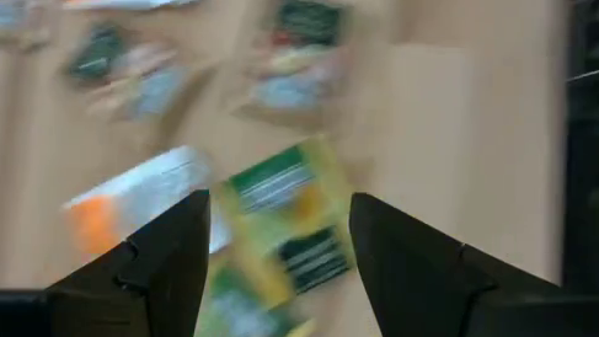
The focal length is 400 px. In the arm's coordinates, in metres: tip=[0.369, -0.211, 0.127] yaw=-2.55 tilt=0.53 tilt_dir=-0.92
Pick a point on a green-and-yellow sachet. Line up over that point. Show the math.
Green-and-yellow sachet: at (284, 225)
Spot straight below the gripper: (276, 214)
Error right in the picture ≈ 0.004 m
Error up in the picture ≈ -0.006 m
Picture right, in the arm's axes = (cos(yaw), sin(yaw)) = (cos(-2.55), sin(-2.55)) = (-0.830, -0.558)
Picture up, in the arm's axes = (-sin(yaw), cos(yaw)) = (0.558, -0.830)
Move = error right · picture right + error up · picture up = 0.004 · (-0.830, -0.558) + (-0.006) · (0.558, -0.830) = (-0.007, 0.003) m
Target = tip + move = (0.369, -0.211) + (-0.007, 0.003) = (0.362, -0.208) m
Distance to move = √((-0.007)² + 0.003²) = 0.008 m
Lined up to begin with (within 0.02 m)? 0.008 < 0.02, so yes
